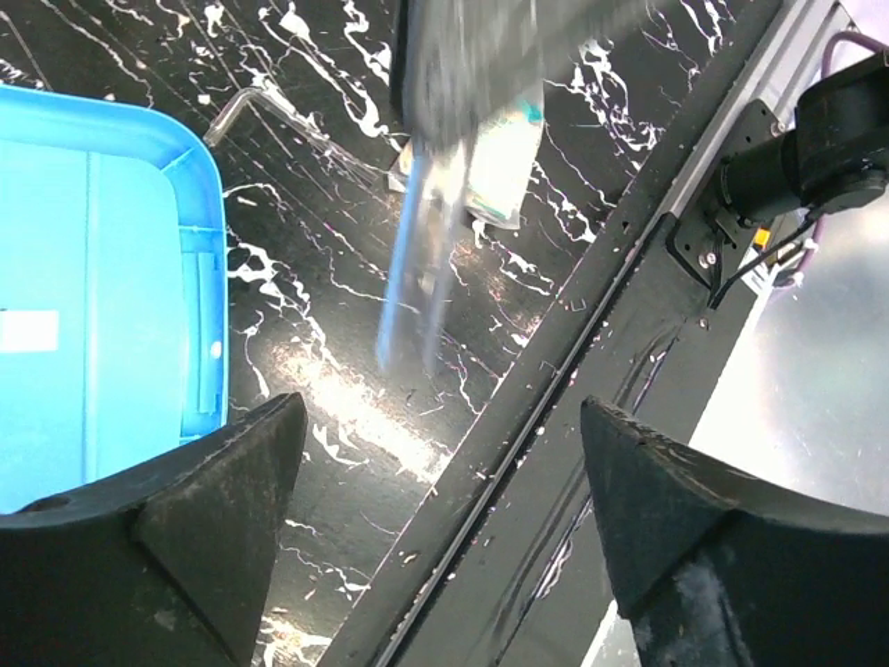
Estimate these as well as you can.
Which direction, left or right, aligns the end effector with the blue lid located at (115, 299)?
For the blue lid located at (115, 299), it's left.

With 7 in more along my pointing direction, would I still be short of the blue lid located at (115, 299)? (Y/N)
N

